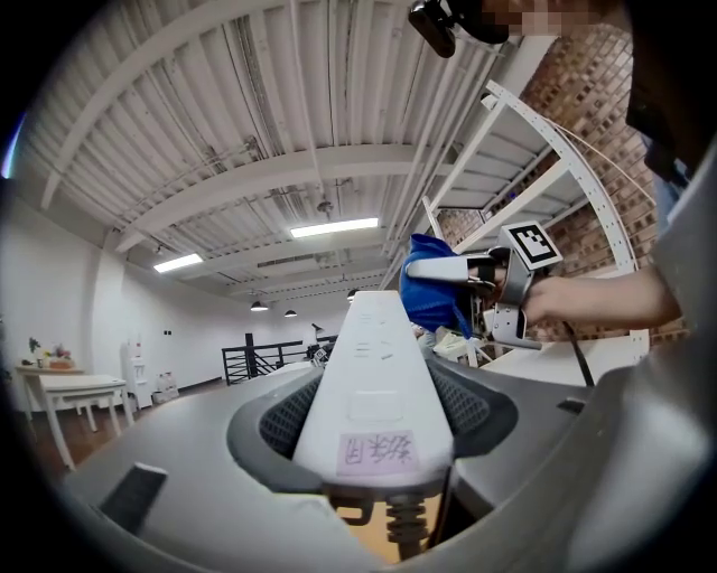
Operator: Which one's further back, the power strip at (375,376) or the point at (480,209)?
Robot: The point at (480,209)
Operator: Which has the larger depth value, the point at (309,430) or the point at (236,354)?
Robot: The point at (236,354)
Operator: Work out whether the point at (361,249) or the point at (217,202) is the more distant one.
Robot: The point at (361,249)
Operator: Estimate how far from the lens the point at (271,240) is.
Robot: Roughly 2.89 metres
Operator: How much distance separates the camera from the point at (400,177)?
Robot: Roughly 2.08 metres
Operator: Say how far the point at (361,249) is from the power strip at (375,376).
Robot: Roughly 3.82 metres
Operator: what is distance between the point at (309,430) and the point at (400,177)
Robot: Roughly 2.57 metres
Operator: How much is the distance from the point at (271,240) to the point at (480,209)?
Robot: Roughly 3.24 metres
